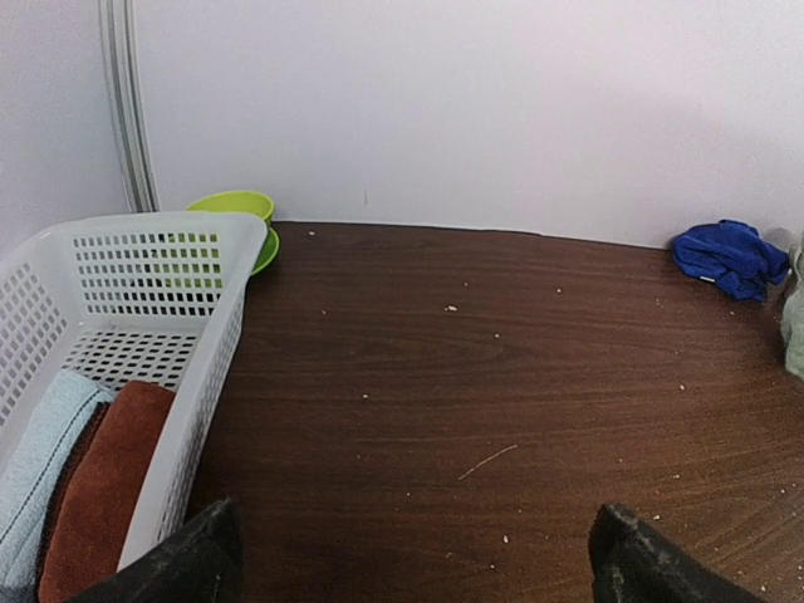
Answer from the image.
[INFO] the white basket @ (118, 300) left or right of hand: left
[INFO] the white basket distance from lens (centimeters): 34.3
